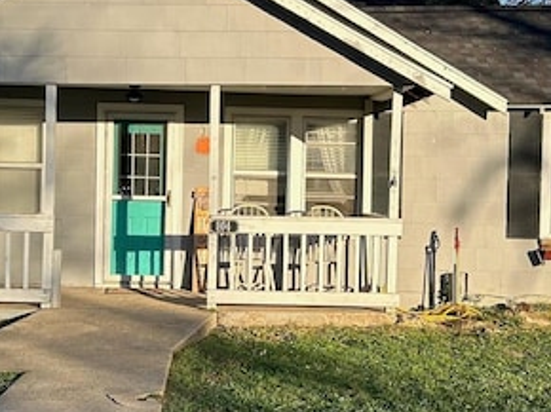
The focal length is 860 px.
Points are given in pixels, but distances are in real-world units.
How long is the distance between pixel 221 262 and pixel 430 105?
331 cm

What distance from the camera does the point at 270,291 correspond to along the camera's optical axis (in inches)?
368

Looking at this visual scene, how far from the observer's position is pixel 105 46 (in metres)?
9.01

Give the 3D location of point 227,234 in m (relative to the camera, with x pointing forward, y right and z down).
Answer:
(9.14, -0.52, 0.30)

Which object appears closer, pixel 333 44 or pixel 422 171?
pixel 333 44

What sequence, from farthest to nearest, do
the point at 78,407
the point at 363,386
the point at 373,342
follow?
the point at 373,342
the point at 363,386
the point at 78,407

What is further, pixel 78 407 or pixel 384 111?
pixel 384 111

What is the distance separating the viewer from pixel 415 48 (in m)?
9.18

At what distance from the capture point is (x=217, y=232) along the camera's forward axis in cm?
901

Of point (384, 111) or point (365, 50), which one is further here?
point (384, 111)

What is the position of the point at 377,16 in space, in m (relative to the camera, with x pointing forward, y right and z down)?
(12.23, 1.40, -2.66)

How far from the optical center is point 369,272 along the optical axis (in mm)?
9722

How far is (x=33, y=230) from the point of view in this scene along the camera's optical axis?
8.73 meters

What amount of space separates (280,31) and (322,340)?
10.7 ft

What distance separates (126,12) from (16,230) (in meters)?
2.58

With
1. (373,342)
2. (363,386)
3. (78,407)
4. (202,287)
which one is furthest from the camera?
(202,287)

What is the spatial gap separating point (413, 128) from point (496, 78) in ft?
4.01

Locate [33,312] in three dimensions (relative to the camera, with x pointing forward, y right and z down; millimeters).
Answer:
(8826, -2524, 1108)

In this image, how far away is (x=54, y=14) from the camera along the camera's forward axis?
899cm

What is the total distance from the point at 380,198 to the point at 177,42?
3.21 metres

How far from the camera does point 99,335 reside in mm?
7905

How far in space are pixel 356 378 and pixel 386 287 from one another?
2696 mm

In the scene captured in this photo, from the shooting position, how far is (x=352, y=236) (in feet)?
31.1
